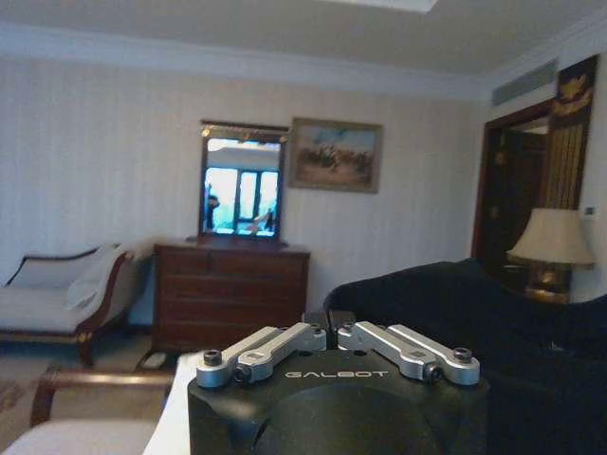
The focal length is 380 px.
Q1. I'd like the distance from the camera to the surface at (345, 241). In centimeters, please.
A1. 337.9

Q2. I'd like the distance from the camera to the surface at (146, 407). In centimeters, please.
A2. 213.4

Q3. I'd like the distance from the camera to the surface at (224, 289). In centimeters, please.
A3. 281.5

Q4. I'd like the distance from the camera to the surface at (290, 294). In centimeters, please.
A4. 286.4

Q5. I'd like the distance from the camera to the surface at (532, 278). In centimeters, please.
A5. 228.1

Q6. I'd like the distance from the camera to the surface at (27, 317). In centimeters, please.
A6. 247.0

